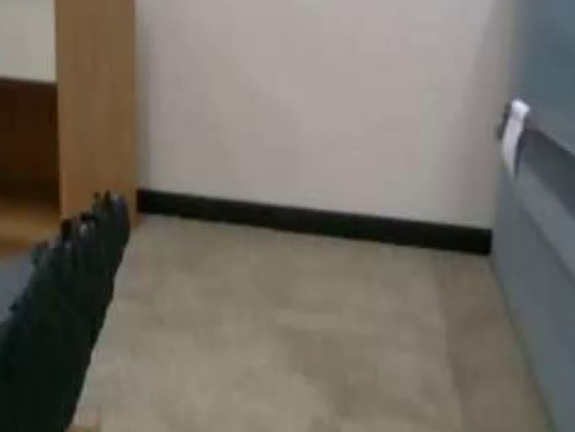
What's the range from the camera to the point at 501,23? Reply in plain English.
Answer:
Looking through the camera, the point at 501,23 is about 129.8cm away.
From where the camera sits, does the point at 116,166 lie nearer than the point at 525,208?
Answer:
no
How far from the camera would you say the point at 178,110 is? Reply in plain English.
Answer:
The point at 178,110 has a depth from the camera of 143.4cm.
What is the direct line distance between the point at 326,368 and the point at 201,400? Reply in plain English.
Answer:
The distance from the point at 326,368 to the point at 201,400 is 20.5cm.
Need to know the nearer one: the point at 58,60 or the point at 201,400. Reply in plain English.
Answer:
Of the point at 58,60 and the point at 201,400, the shallower in depth is the point at 201,400.
Judging from the image, how far is the point at 501,23 from the point at 58,60? Reply in plain English.
Answer:
A string stretched from the point at 501,23 to the point at 58,60 would measure 91.1cm.
What's the distance to the point at 326,368 from the camera position? Reply in plain English.
Answer:
The point at 326,368 has a depth from the camera of 93.4cm.
Estimate how far the point at 116,166 lies from the point at 525,208 in the physical scene. Reply in plain English.
Answer:
Measured in 3D, the distance from the point at 525,208 to the point at 116,166 is 82.7cm.
